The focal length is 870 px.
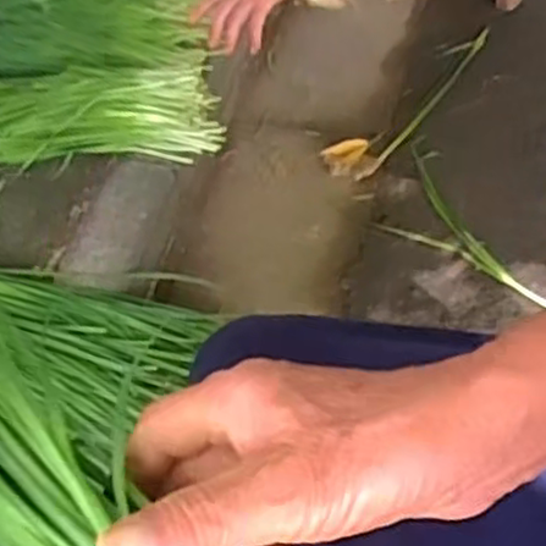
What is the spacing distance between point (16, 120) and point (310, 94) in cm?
43.9

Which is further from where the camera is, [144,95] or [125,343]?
[144,95]

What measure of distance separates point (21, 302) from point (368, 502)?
764 millimetres

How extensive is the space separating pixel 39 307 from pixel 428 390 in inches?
29.58

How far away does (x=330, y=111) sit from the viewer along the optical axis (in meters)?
1.312

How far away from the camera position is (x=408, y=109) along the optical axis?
1.312 metres

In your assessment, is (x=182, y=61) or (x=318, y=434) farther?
(x=182, y=61)

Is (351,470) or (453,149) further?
(453,149)

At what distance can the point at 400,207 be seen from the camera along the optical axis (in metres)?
1.183

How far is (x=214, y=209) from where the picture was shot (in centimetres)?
119.4

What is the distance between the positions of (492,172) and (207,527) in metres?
0.998

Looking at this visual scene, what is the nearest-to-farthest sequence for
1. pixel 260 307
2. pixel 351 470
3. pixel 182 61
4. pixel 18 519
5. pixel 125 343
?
1. pixel 351 470
2. pixel 18 519
3. pixel 125 343
4. pixel 260 307
5. pixel 182 61

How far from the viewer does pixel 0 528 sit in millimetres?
311

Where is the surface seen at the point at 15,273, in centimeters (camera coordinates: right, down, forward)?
(-30.2, 0.0, 101.8)

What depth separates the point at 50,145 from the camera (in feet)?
3.774

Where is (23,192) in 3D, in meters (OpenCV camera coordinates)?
(-0.318, -0.103, 1.108)

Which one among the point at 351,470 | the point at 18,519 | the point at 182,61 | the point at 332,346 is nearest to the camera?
the point at 351,470

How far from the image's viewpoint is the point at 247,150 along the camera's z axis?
126.8 centimetres

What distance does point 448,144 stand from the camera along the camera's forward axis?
48.40 inches

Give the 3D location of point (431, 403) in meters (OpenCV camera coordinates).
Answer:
(0.052, 0.043, 0.287)

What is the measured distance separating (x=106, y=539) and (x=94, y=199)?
2.928ft

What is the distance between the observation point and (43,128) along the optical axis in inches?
44.95

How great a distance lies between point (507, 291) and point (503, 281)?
1.6 cm
